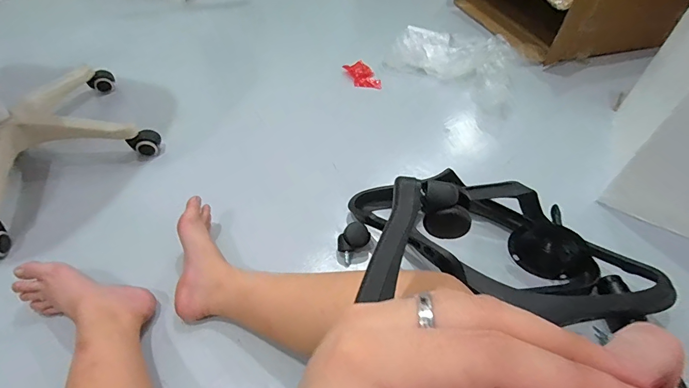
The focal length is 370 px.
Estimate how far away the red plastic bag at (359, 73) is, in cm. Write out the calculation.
Opposite edges: (357, 60), (380, 89)
Actual span ≈ 10.9 cm
Span in pixels = √((380 - 357)² + (89 - 60)²) = 37 px
Distance from the camera = focal length × actual span / span in pixels = 370 × 10.9 / 37 = 109.0 cm
